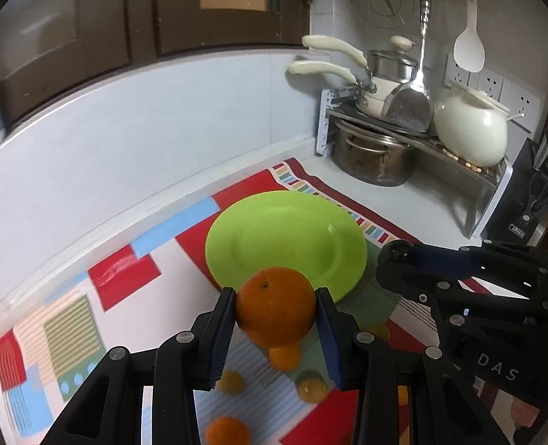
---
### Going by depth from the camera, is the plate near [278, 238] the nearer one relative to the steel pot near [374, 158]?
yep

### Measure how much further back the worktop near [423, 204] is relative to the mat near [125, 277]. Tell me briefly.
by 13.6 centimeters

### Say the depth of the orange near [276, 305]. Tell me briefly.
9.5 centimeters.

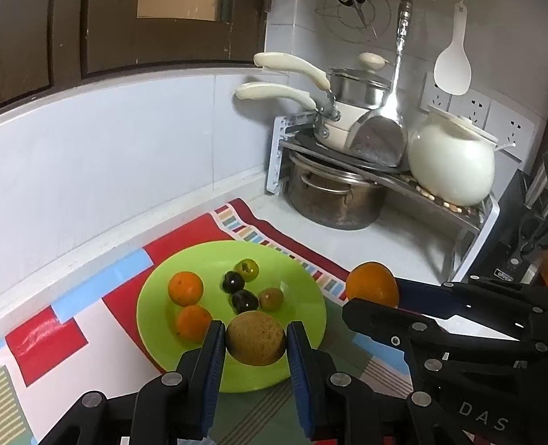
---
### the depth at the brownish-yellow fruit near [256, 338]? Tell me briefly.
Depth: 10.2 centimeters.

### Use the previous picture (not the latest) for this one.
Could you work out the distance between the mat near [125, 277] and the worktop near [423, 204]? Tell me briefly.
My estimate is 55.7 centimeters.

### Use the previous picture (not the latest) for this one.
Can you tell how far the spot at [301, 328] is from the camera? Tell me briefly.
I'd estimate 9.5 centimeters.

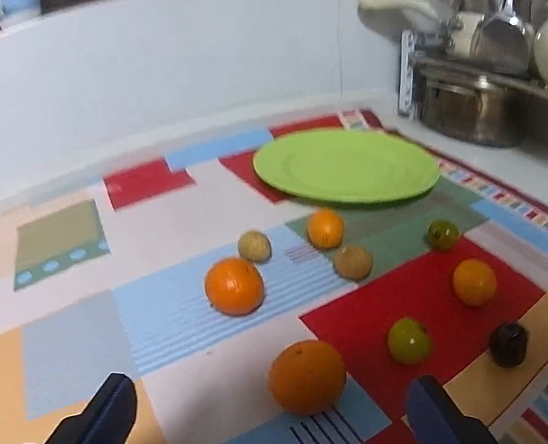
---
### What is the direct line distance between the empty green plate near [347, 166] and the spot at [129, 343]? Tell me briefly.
approx 32.9 centimeters

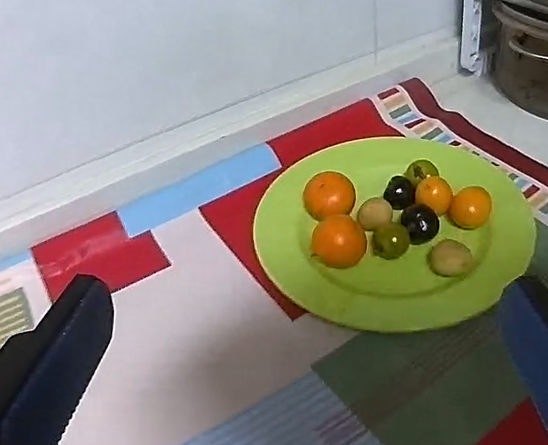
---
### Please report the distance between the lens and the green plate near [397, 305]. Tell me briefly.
Its depth is about 34.2 centimeters.

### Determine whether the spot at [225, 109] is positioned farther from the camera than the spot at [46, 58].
yep

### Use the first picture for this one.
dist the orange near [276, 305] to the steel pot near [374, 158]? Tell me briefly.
I get 41.1 centimeters.

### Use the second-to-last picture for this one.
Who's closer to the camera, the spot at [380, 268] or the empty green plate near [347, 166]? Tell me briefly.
That would be the spot at [380, 268].

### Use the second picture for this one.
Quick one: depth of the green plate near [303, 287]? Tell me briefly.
Its depth is about 33.3 centimeters.

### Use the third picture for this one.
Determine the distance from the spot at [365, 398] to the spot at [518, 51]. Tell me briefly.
It comes to 54.5 centimeters.

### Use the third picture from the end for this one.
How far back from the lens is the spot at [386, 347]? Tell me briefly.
The depth is 28.7 centimeters.

